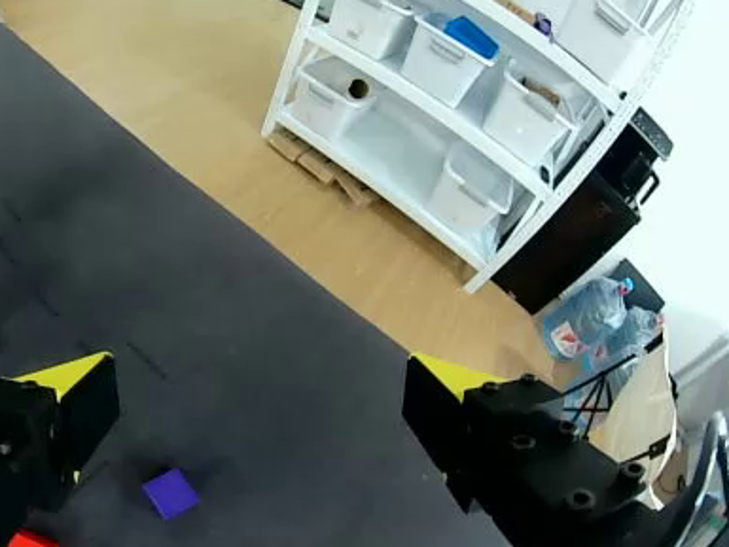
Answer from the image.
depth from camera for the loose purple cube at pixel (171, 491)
About 8.8 inches.
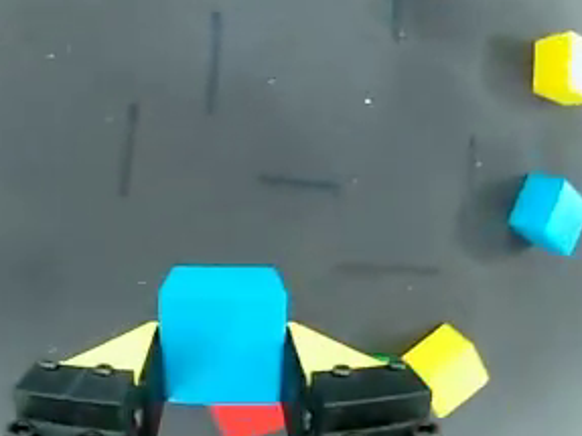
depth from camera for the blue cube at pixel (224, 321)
About 3.9 inches.
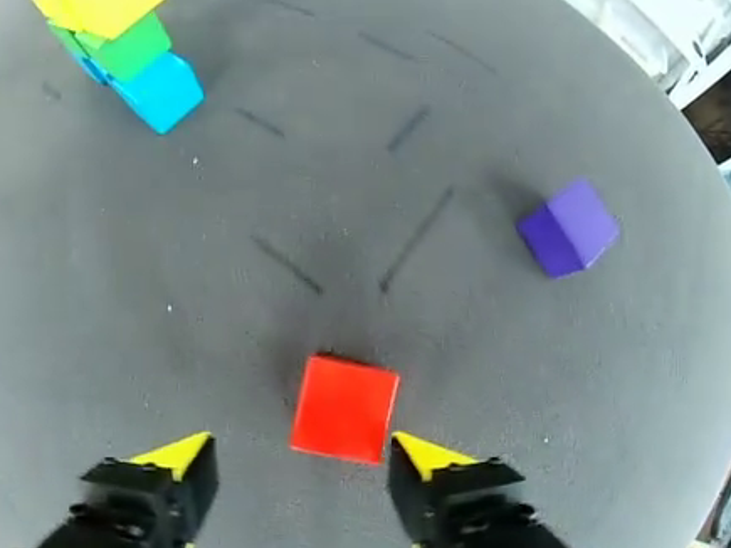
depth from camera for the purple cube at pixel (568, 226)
About 4.8 inches.
